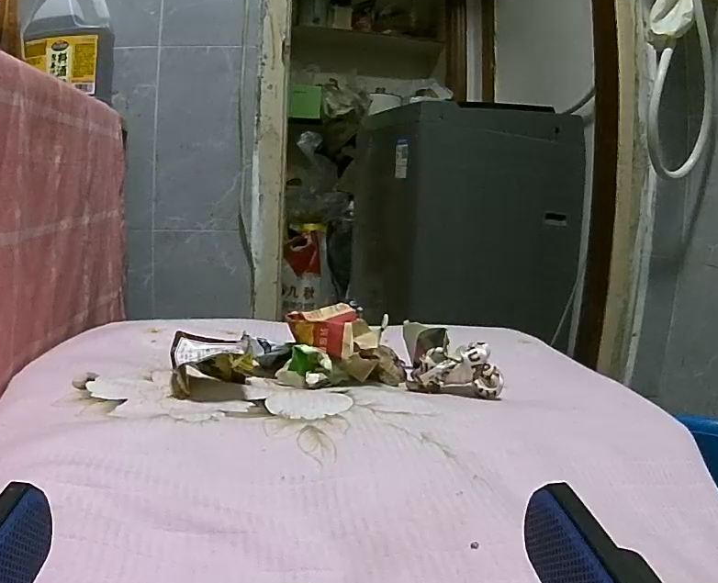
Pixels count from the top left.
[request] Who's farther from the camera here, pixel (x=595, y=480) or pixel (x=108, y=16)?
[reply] Pixel (x=108, y=16).
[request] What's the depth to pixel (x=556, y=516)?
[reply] ~99 millimetres.
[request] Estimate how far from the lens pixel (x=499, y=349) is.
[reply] ~501 millimetres.
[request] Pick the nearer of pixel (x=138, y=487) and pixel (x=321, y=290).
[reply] Pixel (x=138, y=487).
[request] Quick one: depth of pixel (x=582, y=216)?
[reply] ~1439 millimetres.
